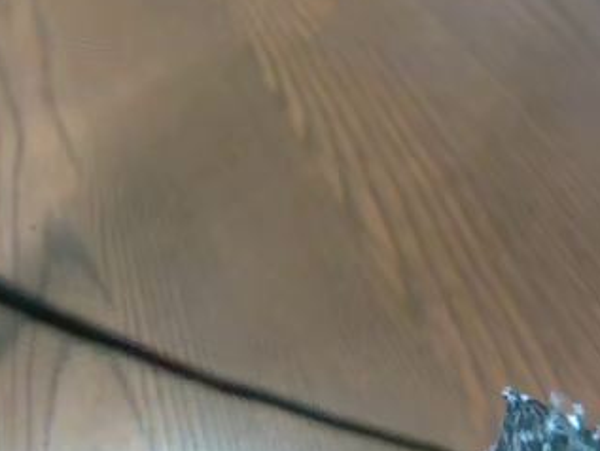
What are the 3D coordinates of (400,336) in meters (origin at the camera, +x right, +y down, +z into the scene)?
(0.059, 0.067, 0.378)

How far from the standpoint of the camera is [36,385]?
417 mm

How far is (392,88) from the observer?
49.2cm

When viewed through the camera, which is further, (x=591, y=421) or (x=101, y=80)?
(x=101, y=80)

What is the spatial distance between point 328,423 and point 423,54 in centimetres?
29.9

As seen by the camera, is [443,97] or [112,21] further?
[112,21]

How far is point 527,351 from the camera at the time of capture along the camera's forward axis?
1.172 ft

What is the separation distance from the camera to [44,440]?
1.286ft

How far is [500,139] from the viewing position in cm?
44.2

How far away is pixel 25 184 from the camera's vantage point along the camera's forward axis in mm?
538

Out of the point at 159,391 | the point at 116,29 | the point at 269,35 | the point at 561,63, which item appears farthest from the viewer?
the point at 116,29

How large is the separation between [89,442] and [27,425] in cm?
5.5

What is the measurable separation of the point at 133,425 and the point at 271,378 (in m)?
0.096

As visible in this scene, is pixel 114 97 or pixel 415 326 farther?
pixel 114 97

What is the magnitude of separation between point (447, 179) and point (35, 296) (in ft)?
1.055

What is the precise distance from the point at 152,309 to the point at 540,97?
0.308m

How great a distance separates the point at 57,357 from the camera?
0.427m

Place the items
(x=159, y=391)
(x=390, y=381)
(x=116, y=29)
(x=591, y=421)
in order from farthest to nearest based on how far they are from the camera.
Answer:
(x=116, y=29) → (x=159, y=391) → (x=390, y=381) → (x=591, y=421)

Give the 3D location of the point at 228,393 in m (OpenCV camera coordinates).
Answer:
(-0.046, 0.106, 0.382)

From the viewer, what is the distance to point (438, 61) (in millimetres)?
496

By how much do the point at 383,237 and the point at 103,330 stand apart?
208 mm

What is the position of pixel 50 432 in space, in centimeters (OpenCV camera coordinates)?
(-17.0, 14.1, 39.3)

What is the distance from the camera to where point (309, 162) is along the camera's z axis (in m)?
0.471
